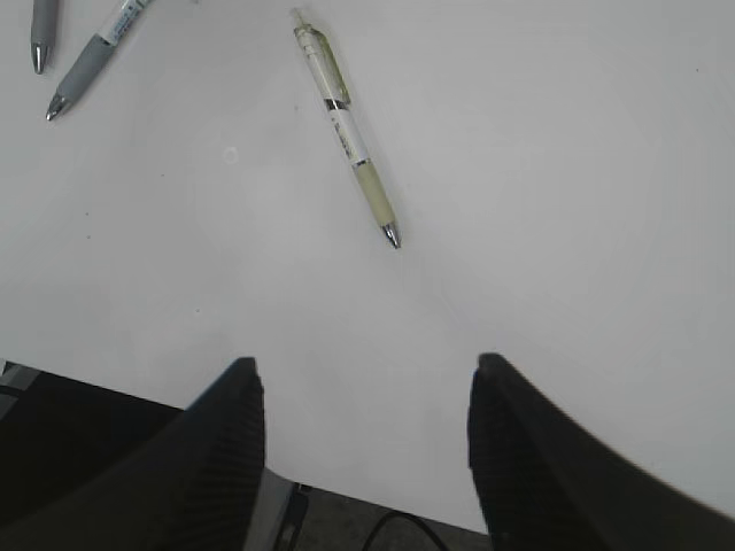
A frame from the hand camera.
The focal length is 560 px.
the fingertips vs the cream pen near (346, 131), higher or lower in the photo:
lower
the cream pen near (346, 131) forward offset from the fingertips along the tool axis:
8.9 inches
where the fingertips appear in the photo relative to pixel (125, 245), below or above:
below
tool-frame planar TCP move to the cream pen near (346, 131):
left: 0.2 inches, up: 0.1 inches
